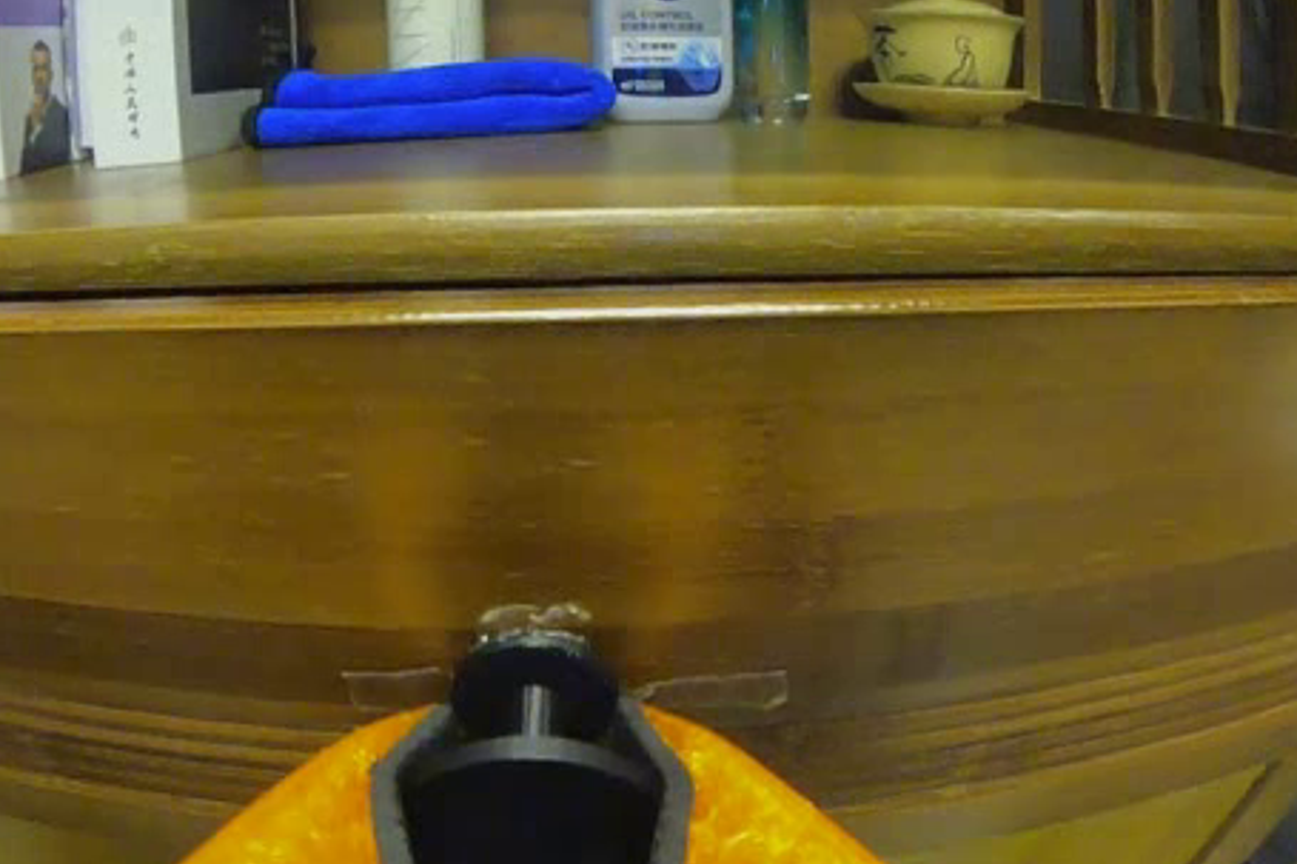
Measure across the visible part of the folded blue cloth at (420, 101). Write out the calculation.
Physical size ≈ 13.3 cm
Edge pixels: (262, 110), (615, 91)
Apparent size = √((615 − 262)² + (110 − 91)²) = 354 px
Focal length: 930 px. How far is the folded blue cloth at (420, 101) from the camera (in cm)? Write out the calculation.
Depth = focal length × physical size / apparent size = 930 × 13.3 / 354 = 34.9 cm
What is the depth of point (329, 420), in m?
0.151
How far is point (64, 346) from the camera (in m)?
0.148
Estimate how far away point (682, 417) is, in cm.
15.0
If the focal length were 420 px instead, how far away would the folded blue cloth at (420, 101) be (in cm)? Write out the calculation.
Depth = focal length × physical size / apparent size = 420 × 13.3 / 354 = 15.8 cm
